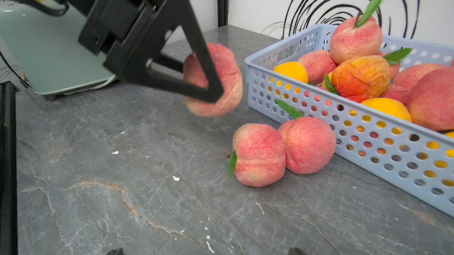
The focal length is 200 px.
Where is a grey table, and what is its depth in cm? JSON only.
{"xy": [143, 202], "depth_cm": 25.3}
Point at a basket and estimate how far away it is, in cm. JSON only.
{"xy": [387, 159], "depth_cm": 23.3}
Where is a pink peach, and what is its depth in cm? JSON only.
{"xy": [230, 75], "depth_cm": 17.0}
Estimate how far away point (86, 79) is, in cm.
44.0
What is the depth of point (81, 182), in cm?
28.2
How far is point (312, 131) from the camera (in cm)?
23.1
